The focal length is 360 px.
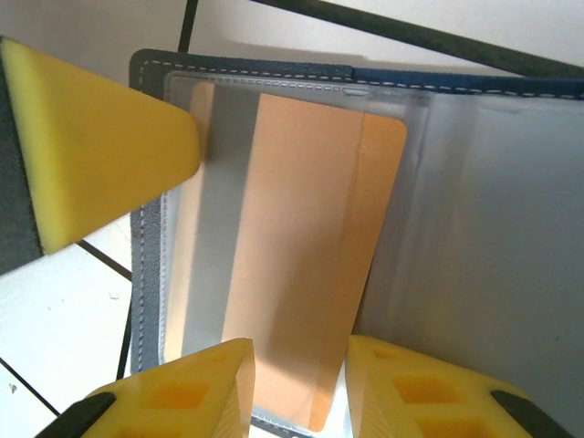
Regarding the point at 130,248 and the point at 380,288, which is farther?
the point at 130,248

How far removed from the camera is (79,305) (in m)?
0.152

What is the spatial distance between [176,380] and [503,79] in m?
0.087

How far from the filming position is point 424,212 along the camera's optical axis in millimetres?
84

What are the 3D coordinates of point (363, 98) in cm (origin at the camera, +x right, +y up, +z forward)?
(1.6, 2.9, 8.2)

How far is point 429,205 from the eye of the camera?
83 mm

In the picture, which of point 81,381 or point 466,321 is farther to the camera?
point 81,381

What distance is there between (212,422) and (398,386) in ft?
0.117

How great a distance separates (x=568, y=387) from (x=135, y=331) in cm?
12.6

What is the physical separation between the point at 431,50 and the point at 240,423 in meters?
0.088

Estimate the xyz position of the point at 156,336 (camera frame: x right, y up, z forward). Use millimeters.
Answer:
(-47, -39, 124)

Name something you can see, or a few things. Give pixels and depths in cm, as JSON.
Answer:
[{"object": "orange-yellow credit card", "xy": [301, 237], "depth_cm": 9.5}]

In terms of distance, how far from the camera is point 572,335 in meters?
0.075

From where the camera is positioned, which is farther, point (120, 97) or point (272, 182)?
point (272, 182)

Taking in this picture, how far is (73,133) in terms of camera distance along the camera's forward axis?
61 millimetres

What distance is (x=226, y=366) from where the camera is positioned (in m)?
0.074

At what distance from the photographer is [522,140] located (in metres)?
0.073

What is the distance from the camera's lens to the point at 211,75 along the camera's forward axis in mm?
96
